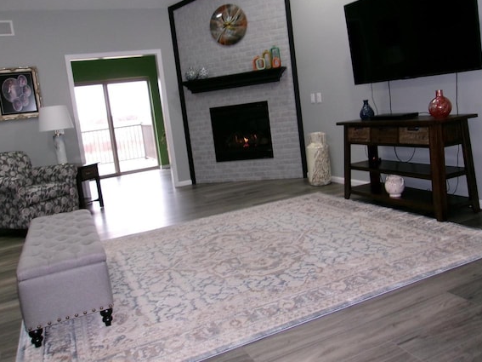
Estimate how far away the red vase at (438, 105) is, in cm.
328.7
